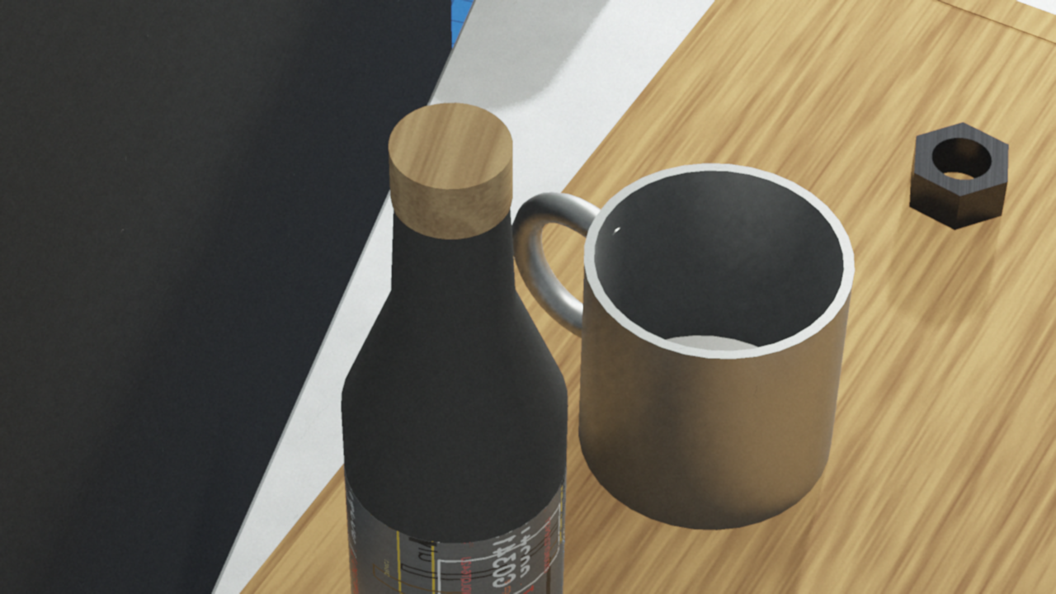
point-to-point distance the nut at (963,158)–the spot at pixel (425,519)	334 millimeters.
point-to-point distance the mug at (710,294)–the spot at pixel (701,394)	88 millimeters.
point-to-point distance the spot at pixel (545,414)–the bottle at (454,384)	32 millimeters.
